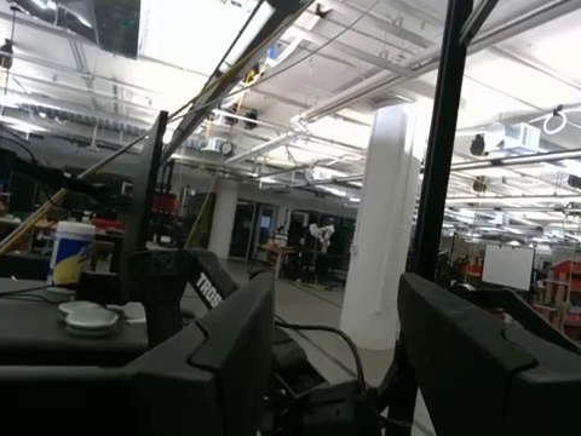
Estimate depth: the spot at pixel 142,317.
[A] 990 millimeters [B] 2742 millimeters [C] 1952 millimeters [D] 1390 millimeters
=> A
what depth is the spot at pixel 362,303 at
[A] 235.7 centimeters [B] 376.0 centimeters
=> B
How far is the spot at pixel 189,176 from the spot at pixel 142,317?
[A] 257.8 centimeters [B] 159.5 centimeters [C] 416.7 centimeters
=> C
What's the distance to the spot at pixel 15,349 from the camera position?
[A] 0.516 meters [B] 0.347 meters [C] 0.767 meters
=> C
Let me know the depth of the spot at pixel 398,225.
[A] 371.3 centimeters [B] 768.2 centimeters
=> A
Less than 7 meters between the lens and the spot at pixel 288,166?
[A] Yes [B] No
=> A
